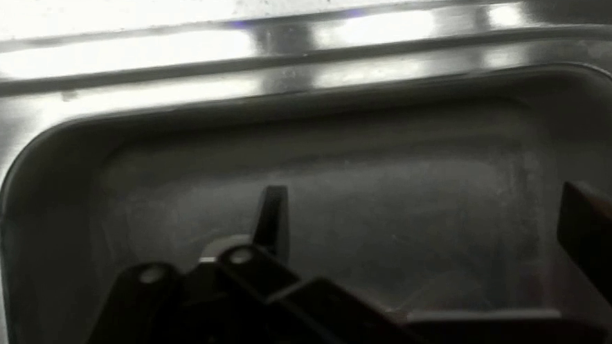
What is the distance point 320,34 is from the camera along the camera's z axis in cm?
25.1

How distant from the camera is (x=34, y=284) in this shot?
0.280 m

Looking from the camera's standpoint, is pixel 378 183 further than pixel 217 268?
Yes

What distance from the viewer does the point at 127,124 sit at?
267 millimetres

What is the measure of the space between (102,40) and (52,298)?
15.2 centimetres

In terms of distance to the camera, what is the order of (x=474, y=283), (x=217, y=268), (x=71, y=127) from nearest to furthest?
1. (x=217, y=268)
2. (x=71, y=127)
3. (x=474, y=283)

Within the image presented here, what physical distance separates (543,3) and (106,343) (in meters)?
0.257

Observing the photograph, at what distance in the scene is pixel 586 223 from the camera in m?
0.142

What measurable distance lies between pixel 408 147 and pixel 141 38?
20.4 centimetres

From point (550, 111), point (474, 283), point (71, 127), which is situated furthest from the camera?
point (474, 283)

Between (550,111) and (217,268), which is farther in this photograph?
(550,111)

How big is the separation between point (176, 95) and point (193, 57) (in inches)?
0.81

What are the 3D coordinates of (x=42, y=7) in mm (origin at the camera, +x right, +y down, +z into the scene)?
(-125, -79, 244)

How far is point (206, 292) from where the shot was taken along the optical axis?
0.115 metres

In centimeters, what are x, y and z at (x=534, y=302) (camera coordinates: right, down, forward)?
(17.6, 10.0, 38.8)

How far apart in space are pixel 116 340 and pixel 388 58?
201 mm

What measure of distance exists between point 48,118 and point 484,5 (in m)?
0.224

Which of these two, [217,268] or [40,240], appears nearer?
[217,268]

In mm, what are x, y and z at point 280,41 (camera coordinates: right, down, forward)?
(-12, -65, 249)

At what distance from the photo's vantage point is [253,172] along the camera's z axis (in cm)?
36.2

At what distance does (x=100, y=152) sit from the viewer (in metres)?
0.317

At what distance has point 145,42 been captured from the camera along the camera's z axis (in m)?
0.247

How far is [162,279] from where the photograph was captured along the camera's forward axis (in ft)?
0.357
